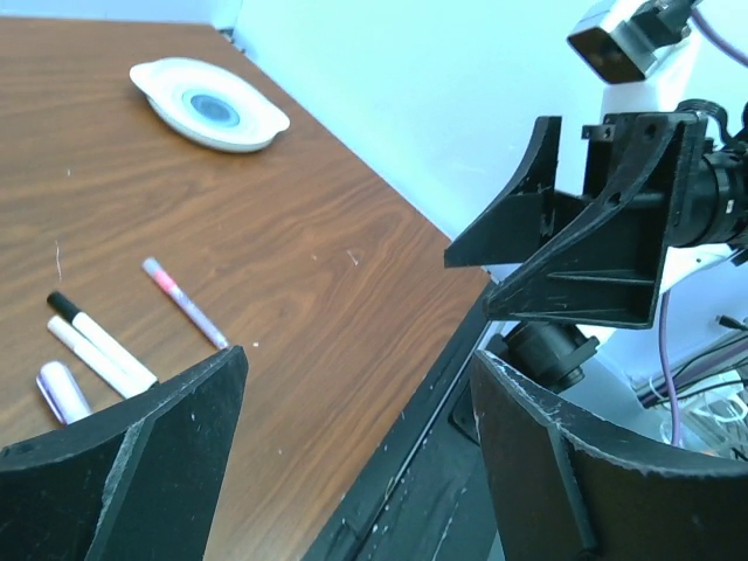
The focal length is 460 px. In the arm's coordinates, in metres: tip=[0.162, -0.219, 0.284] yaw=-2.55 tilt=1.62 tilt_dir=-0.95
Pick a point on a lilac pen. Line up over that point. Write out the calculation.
Lilac pen: at (152, 268)
Where the gripper would land: (181, 560)
Offset right in the picture ≈ -0.100 m
Offset up in the picture ≈ 0.239 m
Picture right, in the arm's axes = (cos(yaw), sin(yaw)) = (cos(-2.55), sin(-2.55)) = (-0.830, -0.558)
Picture up, in the arm's axes = (-sin(yaw), cos(yaw)) = (0.558, -0.830)
Move = offset right × picture right + offset up × picture up = -0.100 × (-0.830, -0.558) + 0.239 × (0.558, -0.830) = (0.216, -0.143) m
Goal = tip + move = (0.162, -0.219) + (0.216, -0.143) = (0.378, -0.362) m
Length of the move = √(0.216² + (-0.143)²) = 0.259 m
Lined up before moving (within 0.02 m)? 0.259 ≥ 0.02, so no
